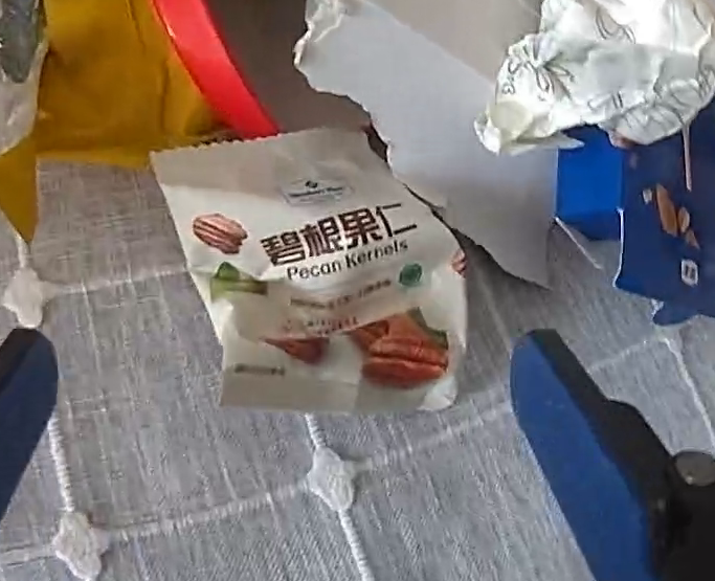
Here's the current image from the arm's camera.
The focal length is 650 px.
### Estimate, in the real 3D scene, the distance from the surface at [188, 348] to the surface at [311, 289]. Report lengths in centimeters.
Approx. 4.0 cm

### Estimate, in the real 3D scene, the distance from the surface at [565, 381] to the surface at [248, 29]. Report lengths in centimeters.
Approx. 12.9 cm

### Estimate, in the real 3D scene, the distance from the surface at [253, 307] to the surface at [705, 393]. Report lengths in centimeters.
Approx. 17.3 cm

